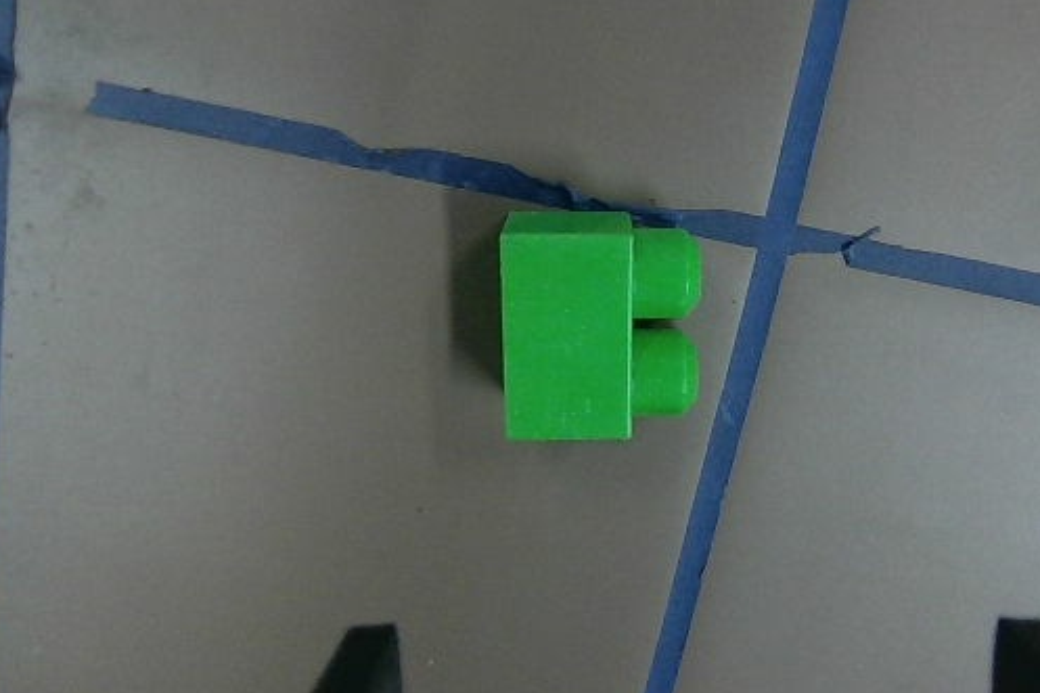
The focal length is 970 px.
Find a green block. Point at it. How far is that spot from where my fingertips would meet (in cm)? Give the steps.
Where the fingertips would meet: at (693, 652), depth ≈ 16.0 cm
Green block: at (589, 275), depth ≈ 26.8 cm
Ahead = object depth - fingertip depth = 26.8 - 16.0 = 10.8 cm
Right of the fingertips ≈ -2.2 cm
Down from the fingertips ≈ -6.4 cm
Straight-line distance = √(ahead² + right² + down²) = √(10.8² + (-2.2)² + (-6.4)²) = 12.7 cm
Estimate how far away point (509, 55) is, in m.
0.285
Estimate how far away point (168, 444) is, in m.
0.315
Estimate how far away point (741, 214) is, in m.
0.298
